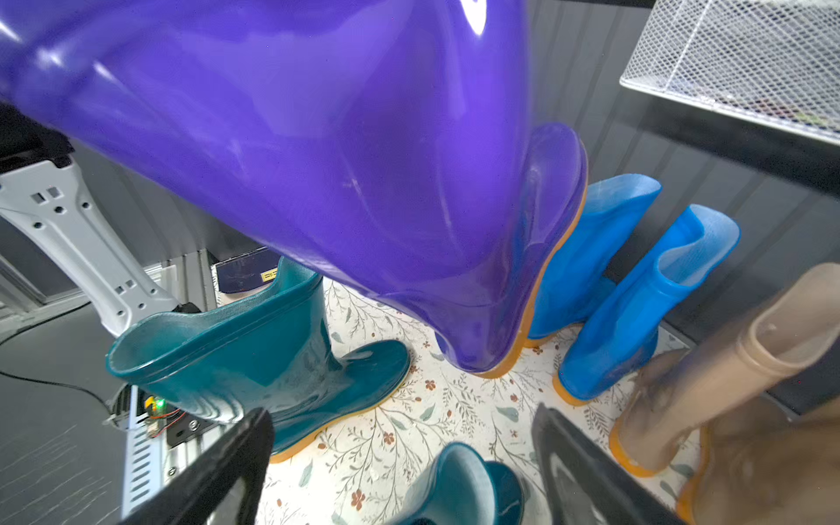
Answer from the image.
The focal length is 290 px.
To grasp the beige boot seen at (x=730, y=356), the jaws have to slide right.
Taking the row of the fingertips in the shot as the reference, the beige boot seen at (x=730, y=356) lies above it.
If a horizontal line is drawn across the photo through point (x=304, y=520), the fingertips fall above it.
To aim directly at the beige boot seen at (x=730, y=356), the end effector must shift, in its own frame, down.
